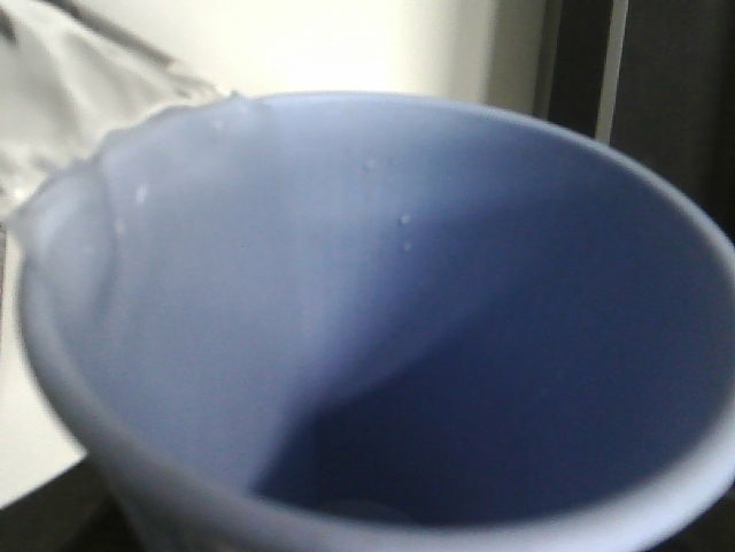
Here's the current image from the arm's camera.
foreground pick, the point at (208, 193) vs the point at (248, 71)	The point at (208, 193)
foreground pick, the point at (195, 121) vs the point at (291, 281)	The point at (195, 121)
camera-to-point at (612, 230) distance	81 millimetres
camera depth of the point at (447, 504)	91 millimetres
